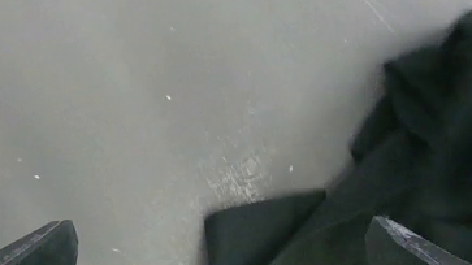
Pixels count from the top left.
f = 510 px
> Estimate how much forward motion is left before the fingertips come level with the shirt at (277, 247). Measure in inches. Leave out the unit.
4.2
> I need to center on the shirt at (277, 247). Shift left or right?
right
